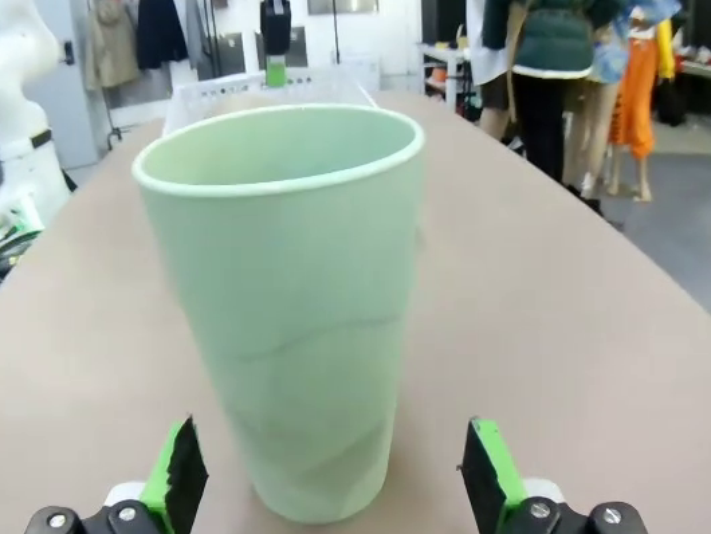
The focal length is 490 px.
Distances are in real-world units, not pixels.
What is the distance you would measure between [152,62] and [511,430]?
391.0 centimetres

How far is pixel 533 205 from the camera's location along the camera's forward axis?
46.4cm

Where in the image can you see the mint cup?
(287, 295)

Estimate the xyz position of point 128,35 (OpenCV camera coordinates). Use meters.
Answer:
(-1.742, -1.818, 3.206)

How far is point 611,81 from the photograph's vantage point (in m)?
1.818

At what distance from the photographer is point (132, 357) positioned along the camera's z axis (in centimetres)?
29.5

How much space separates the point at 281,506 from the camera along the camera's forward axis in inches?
7.46

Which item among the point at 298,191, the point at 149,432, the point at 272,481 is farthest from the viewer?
the point at 149,432

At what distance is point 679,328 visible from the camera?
0.291 meters

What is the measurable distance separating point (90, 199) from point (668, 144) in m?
4.346

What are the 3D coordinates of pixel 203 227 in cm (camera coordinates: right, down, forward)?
(-3.4, -0.9, 10.5)

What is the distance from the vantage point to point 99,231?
0.465m

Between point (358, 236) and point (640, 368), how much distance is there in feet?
0.789

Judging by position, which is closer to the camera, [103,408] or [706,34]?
[103,408]

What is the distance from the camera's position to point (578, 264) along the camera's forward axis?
0.368 metres

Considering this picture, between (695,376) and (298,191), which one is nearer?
(298,191)

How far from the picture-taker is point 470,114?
2.803 metres

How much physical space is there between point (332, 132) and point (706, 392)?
26.4 centimetres
